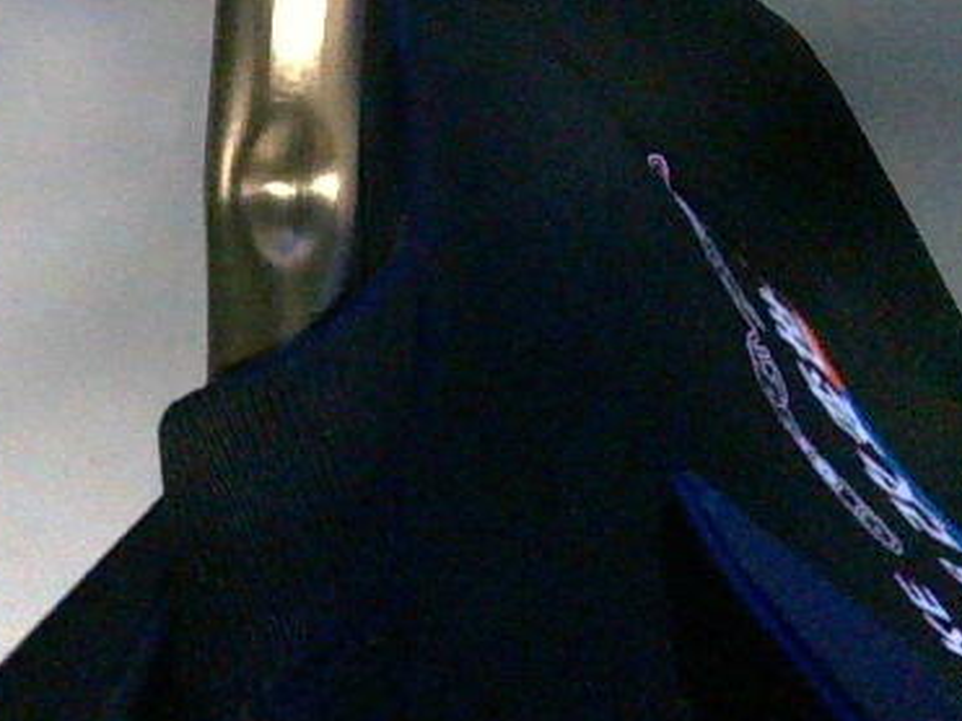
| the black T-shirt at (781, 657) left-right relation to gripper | right |
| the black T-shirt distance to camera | 8cm |
